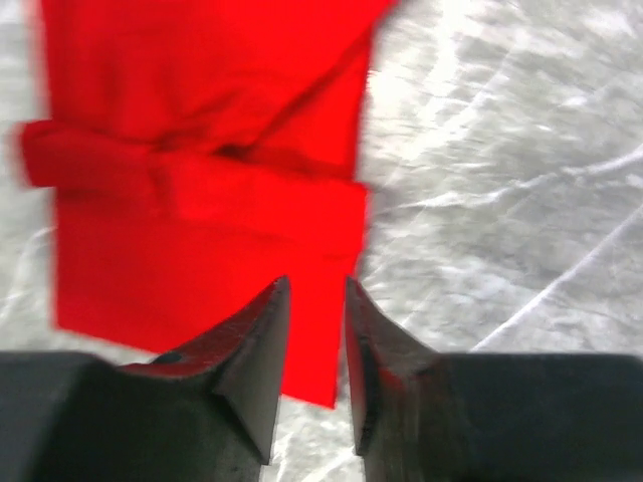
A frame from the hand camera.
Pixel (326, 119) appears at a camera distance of 22 cm.
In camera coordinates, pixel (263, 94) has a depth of 22 cm.
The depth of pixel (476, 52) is 19 cm.
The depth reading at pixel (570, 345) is 22 cm.
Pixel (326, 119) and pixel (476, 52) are 8 cm apart.
